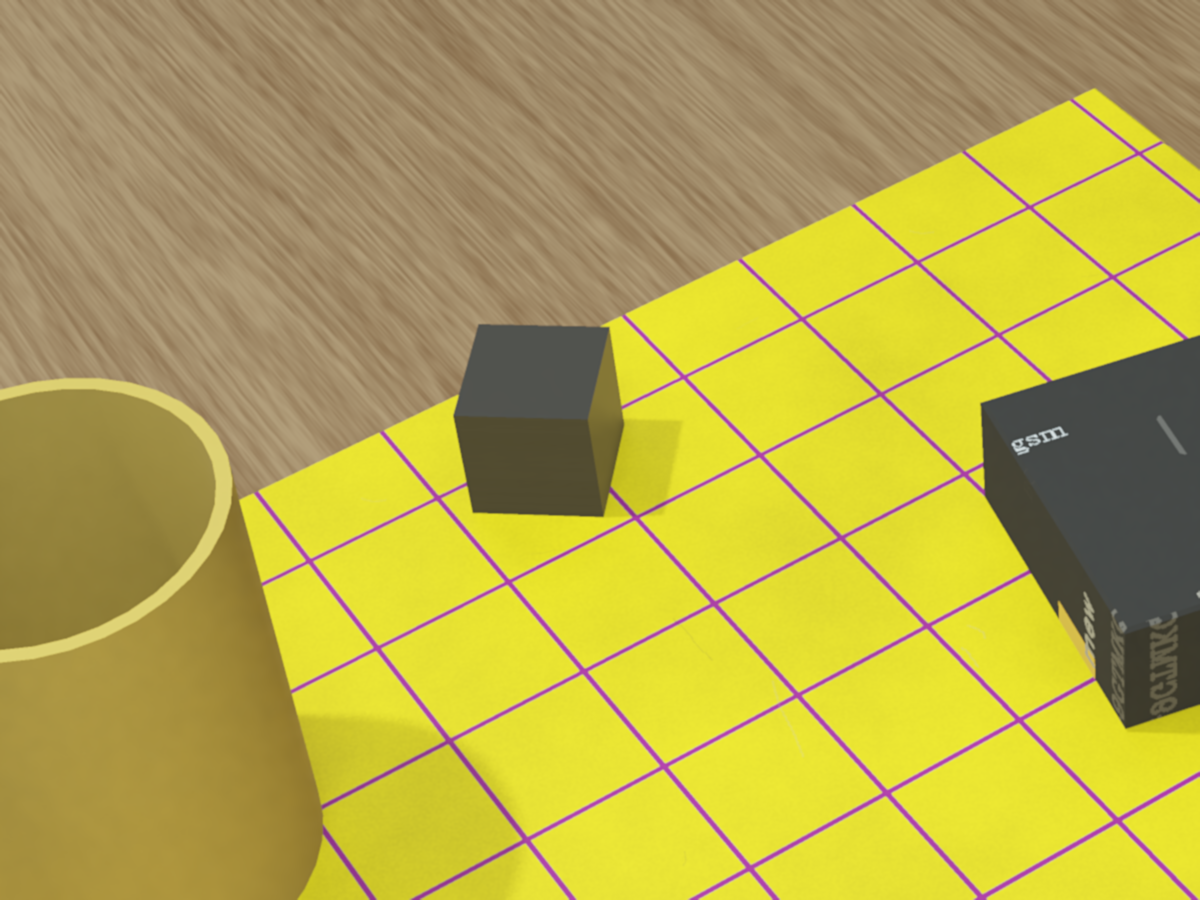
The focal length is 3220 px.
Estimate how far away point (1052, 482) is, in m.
0.664
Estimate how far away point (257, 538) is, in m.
0.723
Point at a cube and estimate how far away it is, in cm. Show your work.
Pixel: (539, 420)
Edge pixels: (535, 514), (542, 325)
Span in pixels = sqrt((542 - 535)^2 + (514 - 325)^2) = 189 px
Real span ≈ 4.2 cm
Distance from the camera = focal length * real span / span in pixels = 3220 * 4.2 / 189 = 71.6 cm
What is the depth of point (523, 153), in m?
1.949
